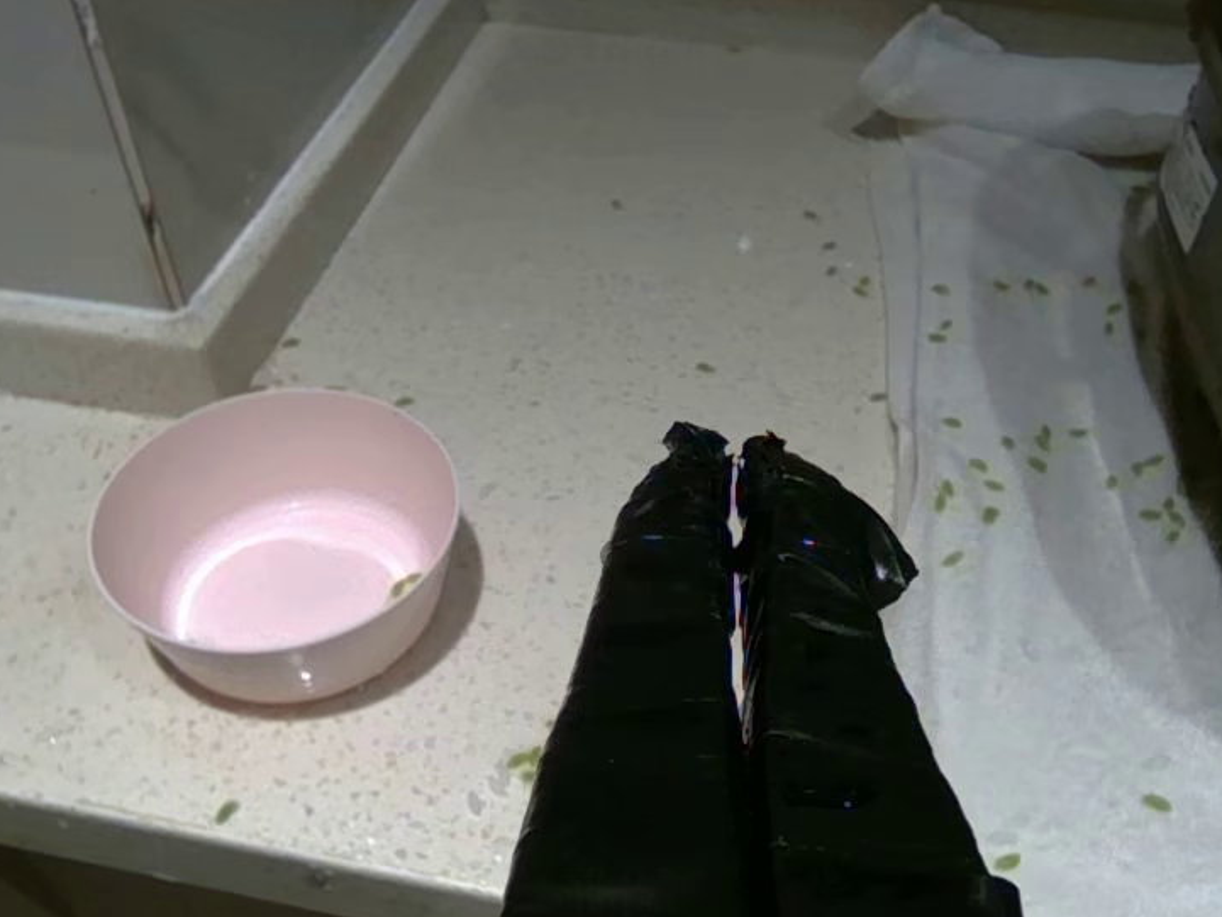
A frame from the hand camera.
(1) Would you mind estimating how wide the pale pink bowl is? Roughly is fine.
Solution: roughly 12 cm
